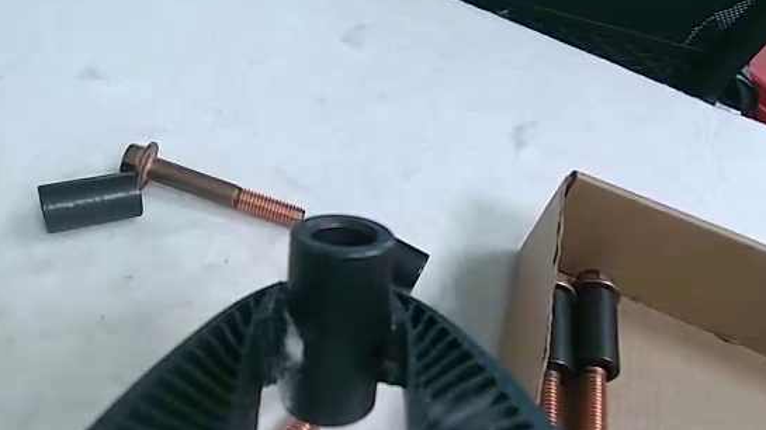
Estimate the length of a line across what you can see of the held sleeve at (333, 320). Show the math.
True size: about 2.0 cm
Edge pixels: (293, 318), (391, 324)
Size in the image = sqrt((391 - 293)^2 + (324 - 318)^2) = 98 px
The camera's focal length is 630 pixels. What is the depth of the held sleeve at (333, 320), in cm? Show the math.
Distance = focal length * true size / size in the image = 630 * 2.0 / 98 = 12.9 cm
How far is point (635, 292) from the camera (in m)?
0.280
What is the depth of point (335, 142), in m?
0.316
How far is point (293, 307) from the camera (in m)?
0.129
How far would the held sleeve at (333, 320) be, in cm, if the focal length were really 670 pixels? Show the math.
Distance = focal length * true size / size in the image = 670 * 2.0 / 98 = 13.7 cm
